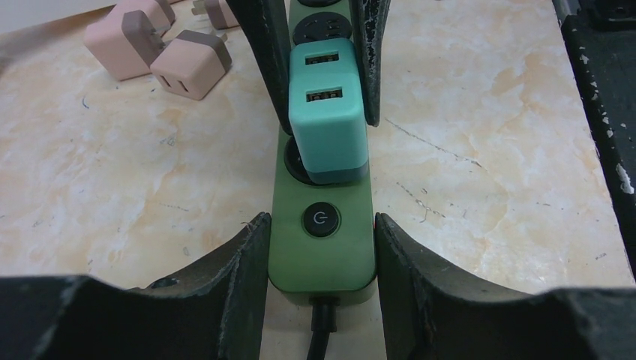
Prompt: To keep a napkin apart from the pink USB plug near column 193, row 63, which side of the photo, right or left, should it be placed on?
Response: Right

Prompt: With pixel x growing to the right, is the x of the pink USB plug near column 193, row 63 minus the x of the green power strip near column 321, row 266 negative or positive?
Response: Negative

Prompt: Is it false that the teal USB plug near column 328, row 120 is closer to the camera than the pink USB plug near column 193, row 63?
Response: No

